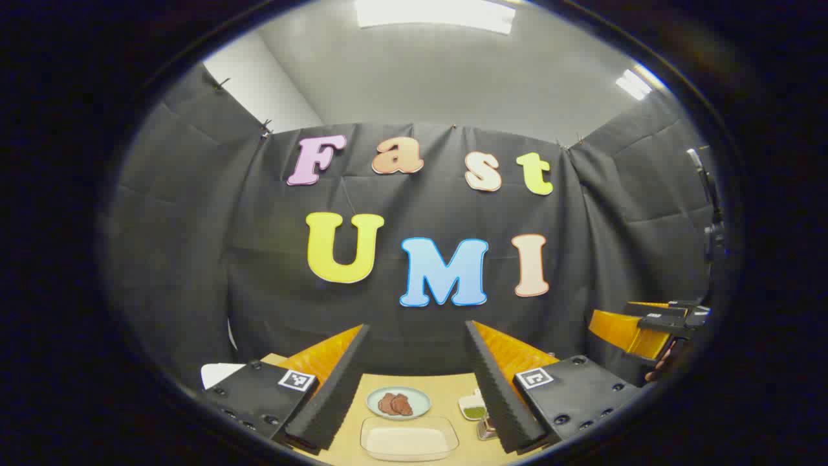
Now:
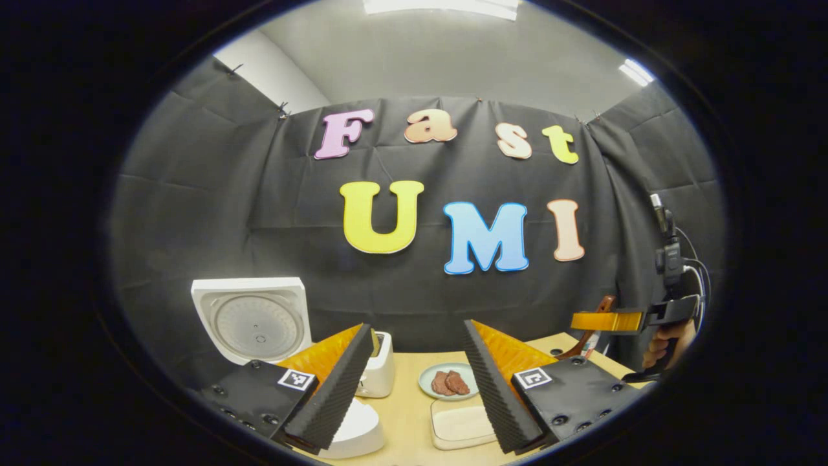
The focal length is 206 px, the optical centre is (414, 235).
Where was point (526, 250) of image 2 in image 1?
[484, 285]
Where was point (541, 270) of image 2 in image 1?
[500, 304]
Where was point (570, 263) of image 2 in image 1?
[532, 298]
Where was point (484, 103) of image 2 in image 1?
[458, 129]
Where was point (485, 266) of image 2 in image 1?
[441, 301]
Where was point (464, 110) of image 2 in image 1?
[436, 138]
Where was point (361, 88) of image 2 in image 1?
[346, 108]
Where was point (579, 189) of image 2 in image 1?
[550, 221]
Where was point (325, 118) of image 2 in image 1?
[300, 141]
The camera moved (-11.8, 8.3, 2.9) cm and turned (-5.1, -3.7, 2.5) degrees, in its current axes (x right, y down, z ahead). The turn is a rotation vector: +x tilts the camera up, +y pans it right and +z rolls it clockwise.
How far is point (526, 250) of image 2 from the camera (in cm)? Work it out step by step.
Match in image 1: (484, 285)
Lens distortion: too large to triangulate
Depth by eye ≈ 79.6 cm
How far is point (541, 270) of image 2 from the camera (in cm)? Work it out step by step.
Match in image 1: (500, 304)
Lens distortion: too large to triangulate
Depth by eye ≈ 78.4 cm
